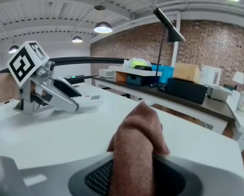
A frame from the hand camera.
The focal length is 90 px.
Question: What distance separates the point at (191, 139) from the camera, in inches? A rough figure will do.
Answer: 5 inches

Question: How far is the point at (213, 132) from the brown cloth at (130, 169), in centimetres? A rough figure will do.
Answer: 22 centimetres

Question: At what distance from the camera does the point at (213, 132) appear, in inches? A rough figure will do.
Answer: 5 inches

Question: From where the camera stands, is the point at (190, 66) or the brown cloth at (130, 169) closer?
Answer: the brown cloth at (130, 169)

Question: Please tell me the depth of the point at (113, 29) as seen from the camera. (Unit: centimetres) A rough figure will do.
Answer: 366 centimetres

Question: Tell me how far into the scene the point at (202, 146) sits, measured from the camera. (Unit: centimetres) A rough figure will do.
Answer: 11 centimetres

